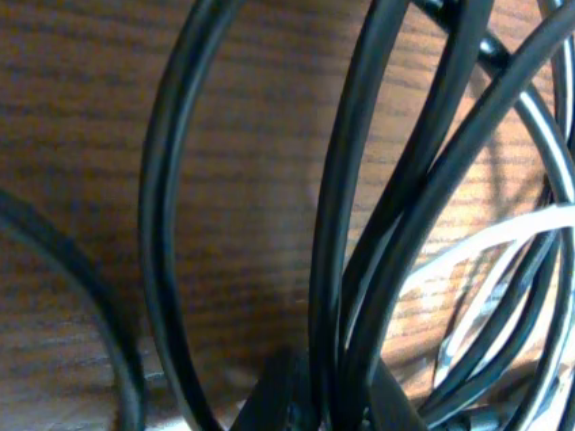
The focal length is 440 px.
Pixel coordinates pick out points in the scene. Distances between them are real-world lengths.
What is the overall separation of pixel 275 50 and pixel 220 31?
0.43 inches

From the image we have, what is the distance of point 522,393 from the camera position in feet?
0.493

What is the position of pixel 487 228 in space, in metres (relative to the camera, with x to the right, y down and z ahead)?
(0.055, 0.004, 0.116)

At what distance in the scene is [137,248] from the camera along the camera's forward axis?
2.96 inches

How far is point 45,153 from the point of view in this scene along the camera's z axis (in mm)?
65

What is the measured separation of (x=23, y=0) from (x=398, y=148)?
0.069 metres

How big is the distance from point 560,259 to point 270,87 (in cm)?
10.8

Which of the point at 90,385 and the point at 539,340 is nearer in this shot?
the point at 90,385

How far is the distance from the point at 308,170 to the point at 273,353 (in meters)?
0.040

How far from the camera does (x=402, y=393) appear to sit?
0.070 meters

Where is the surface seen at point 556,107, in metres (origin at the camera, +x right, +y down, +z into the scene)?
(0.072, -0.029, 0.112)

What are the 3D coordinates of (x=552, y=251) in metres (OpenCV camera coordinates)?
(0.080, 0.011, 0.127)

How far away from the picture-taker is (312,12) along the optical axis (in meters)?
0.077

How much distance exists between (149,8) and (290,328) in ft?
0.216

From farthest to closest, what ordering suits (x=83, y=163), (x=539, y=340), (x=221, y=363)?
(x=539, y=340), (x=221, y=363), (x=83, y=163)

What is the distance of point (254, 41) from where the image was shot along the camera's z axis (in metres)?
0.074

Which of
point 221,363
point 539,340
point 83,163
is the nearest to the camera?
point 83,163

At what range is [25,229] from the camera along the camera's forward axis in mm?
66

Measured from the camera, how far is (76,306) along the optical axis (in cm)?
7.3

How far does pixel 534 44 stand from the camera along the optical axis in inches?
2.89

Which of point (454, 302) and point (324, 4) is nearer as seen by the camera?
point (324, 4)

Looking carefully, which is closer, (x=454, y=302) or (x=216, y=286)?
(x=216, y=286)

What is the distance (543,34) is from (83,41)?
7.5 centimetres
